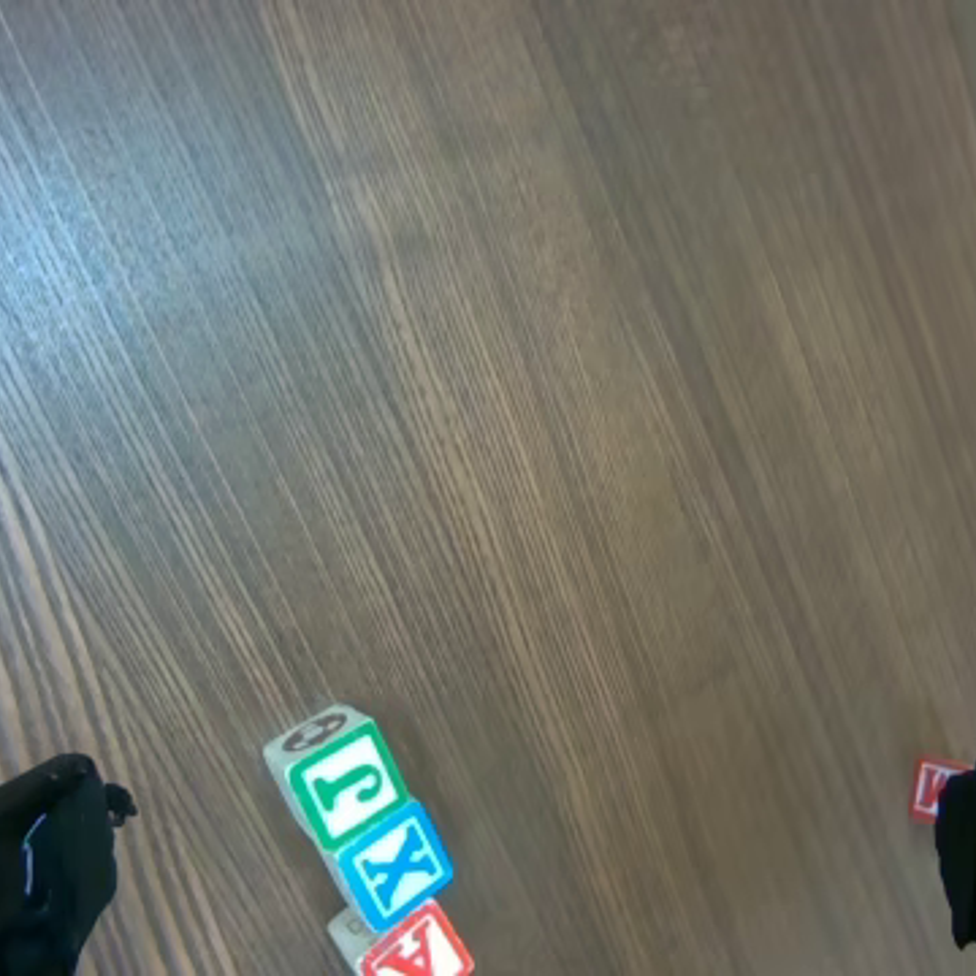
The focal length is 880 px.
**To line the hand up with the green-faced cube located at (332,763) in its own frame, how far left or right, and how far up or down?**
left 60 mm; down 112 mm

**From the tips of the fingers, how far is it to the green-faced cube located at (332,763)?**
179 mm

